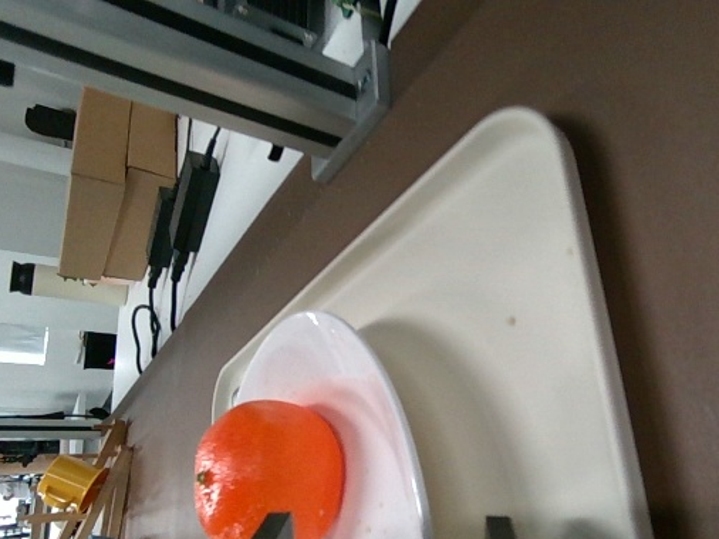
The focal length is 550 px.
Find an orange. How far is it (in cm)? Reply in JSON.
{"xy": [270, 458], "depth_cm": 23.0}
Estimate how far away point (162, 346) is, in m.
0.685
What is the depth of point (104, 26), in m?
0.217
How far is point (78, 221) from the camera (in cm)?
75.2
